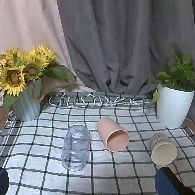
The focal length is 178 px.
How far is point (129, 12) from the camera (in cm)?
57.2
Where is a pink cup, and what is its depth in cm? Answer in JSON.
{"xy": [112, 134], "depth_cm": 52.5}
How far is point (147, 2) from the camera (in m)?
0.51
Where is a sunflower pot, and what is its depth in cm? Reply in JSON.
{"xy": [26, 107], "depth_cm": 63.3}
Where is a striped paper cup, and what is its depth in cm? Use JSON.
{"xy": [163, 148], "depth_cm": 43.0}
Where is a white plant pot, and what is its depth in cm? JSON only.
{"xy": [175, 107], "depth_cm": 55.9}
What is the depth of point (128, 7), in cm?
57.1
